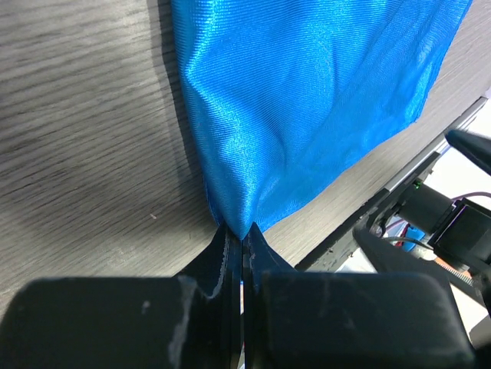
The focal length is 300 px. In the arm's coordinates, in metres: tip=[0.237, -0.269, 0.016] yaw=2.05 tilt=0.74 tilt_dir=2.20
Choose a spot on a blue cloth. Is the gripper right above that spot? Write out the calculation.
Blue cloth: at (297, 84)
Where the gripper would land: (231, 215)
Error right in the image ≈ 0.037 m
Error up in the image ≈ 0.058 m
Image right, in the arm's axes = (cos(yaw), sin(yaw)) = (cos(2.05), sin(2.05)) = (-0.461, 0.887)
Image up, in the arm's axes = (-sin(yaw), cos(yaw)) = (-0.887, -0.461)
Move = error right × image right + error up × image up = 0.037 × (-0.461, 0.887) + 0.058 × (-0.887, -0.461) = (-0.069, 0.006) m
Goal = tip + move = (0.237, -0.269) + (-0.069, 0.006) = (0.168, -0.263) m
Distance to move = √((-0.069)² + 0.006²) = 0.069 m
Lined up (within 0.02 m)? 0.069 ≥ 0.02, so no
